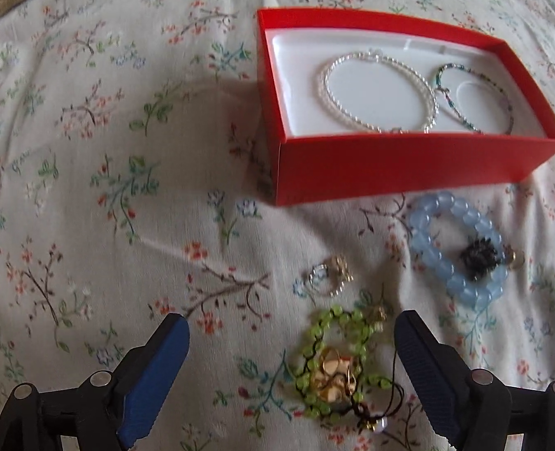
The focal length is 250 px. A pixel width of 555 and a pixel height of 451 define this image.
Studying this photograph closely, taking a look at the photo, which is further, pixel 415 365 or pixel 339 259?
pixel 339 259

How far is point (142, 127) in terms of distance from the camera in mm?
163

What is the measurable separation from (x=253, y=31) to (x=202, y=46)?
1.59 inches

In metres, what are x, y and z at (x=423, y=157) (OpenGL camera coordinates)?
(0.066, 0.031, -0.122)

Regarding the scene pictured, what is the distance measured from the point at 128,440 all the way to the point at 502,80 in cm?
26.9

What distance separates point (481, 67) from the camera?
0.15 m

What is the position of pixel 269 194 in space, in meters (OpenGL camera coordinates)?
(-0.004, 0.016, -0.154)

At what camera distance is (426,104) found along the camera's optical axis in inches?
5.53

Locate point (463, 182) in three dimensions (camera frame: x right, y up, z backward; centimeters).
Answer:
(11.1, 2.6, -15.4)

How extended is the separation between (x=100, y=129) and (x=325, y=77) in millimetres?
142

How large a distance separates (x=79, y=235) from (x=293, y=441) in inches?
6.22

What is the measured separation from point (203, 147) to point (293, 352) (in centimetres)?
11.7

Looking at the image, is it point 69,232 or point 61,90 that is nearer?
point 69,232

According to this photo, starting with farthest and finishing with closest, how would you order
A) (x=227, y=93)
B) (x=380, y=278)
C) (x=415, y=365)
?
1. (x=227, y=93)
2. (x=380, y=278)
3. (x=415, y=365)

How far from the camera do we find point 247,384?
127 millimetres

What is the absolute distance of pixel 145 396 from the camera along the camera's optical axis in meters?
0.07

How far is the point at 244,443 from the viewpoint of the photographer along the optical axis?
117mm

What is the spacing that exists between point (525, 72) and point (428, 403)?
0.702 ft

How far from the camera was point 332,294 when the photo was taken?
0.14 meters

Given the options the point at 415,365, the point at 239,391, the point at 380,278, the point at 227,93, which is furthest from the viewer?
the point at 227,93

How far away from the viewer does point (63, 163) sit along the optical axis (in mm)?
159

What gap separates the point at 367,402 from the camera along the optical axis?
0.419 feet

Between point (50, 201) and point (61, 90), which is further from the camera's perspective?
point (61, 90)
